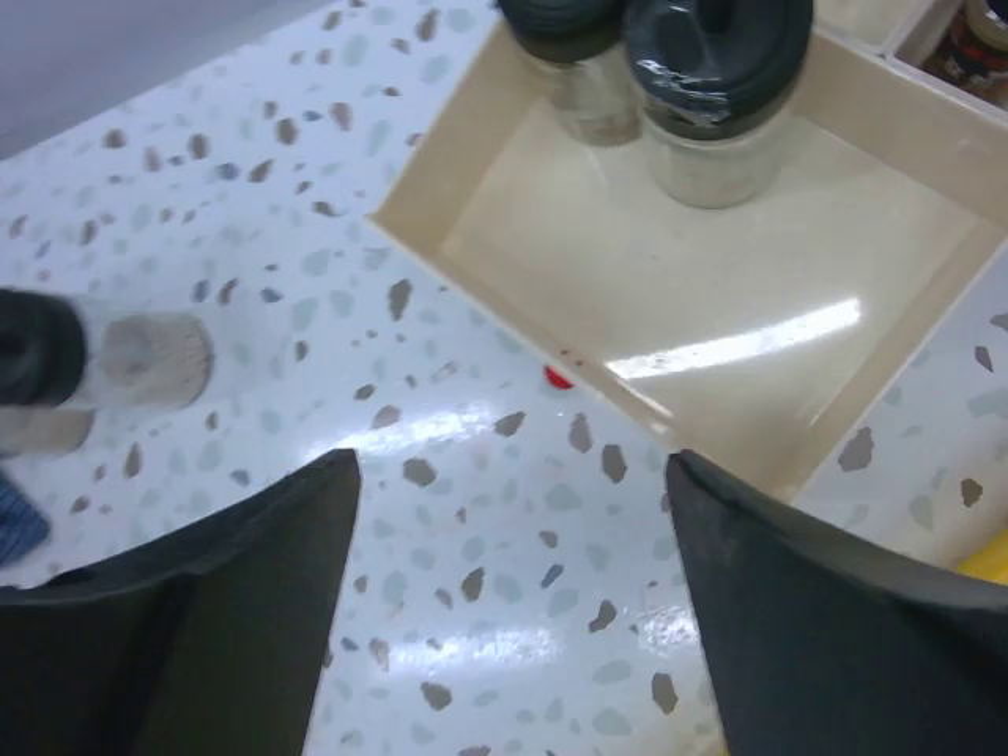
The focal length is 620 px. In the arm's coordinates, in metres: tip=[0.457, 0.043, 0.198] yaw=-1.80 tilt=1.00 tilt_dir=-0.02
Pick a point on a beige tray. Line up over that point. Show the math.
Beige tray: pixel (744, 329)
Where the gripper would land: (622, 451)
Gap right in the picture ≈ 0.061 m
Gap up in the picture ≈ 0.060 m
Picture right, in the arm's axes = (cos(yaw), sin(yaw)) = (cos(-1.80), sin(-1.80)) = (-0.227, -0.974)
Picture up, in the arm's axes = (-sin(yaw), cos(yaw)) = (0.974, -0.227)
Move = gap right × picture right + gap up × picture up = 0.061 × (-0.227, -0.974) + 0.060 × (0.974, -0.227) = (0.045, -0.073) m
Goal = tip + move = (0.457, 0.043) + (0.045, -0.073) = (0.502, -0.030) m
Distance to move = √(0.045² + (-0.073)²) = 0.086 m
Already lined up (within 0.02 m)? 0.086 ≥ 0.02, so no
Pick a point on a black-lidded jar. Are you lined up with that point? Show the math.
Black-lidded jar: pixel (569, 38)
Where the gripper would land: (622, 451)
Gap right in the picture ≈ -0.001 m
Gap up in the picture ≈ 0.155 m
Picture right, in the arm's axes = (cos(yaw), sin(yaw)) = (cos(-1.80), sin(-1.80)) = (-0.227, -0.974)
Picture up, in the arm's axes = (-sin(yaw), cos(yaw)) = (0.974, -0.227)
Move = gap right × picture right + gap up × picture up = -0.001 × (-0.227, -0.974) + 0.155 × (0.974, -0.227) = (0.151, -0.034) m
Goal = tip + move = (0.457, 0.043) + (0.151, -0.034) = (0.608, 0.009) m
Distance to move = √(0.151² + (-0.034)²) = 0.155 m
Lined up (within 0.02 m)? 0.155 ≥ 0.02, so no
